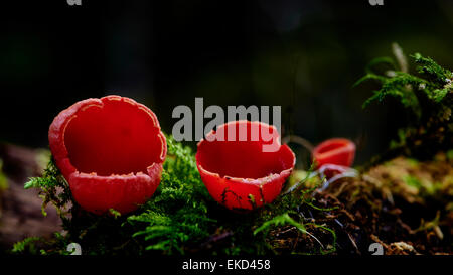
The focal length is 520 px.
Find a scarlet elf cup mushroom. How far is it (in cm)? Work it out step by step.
Pixel: (109, 152)
Edges: (76, 103), (143, 202)
Size in the image = sqrt((143 - 76)^2 + (202 - 103)^2) = 120 px
Real size ≈ 3.9 cm
Distance from the camera = focal length * real size / size in the image = 520 * 3.9 / 120 = 16.9 cm
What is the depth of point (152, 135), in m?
0.171
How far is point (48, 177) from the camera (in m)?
0.163
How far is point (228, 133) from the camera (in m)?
0.175
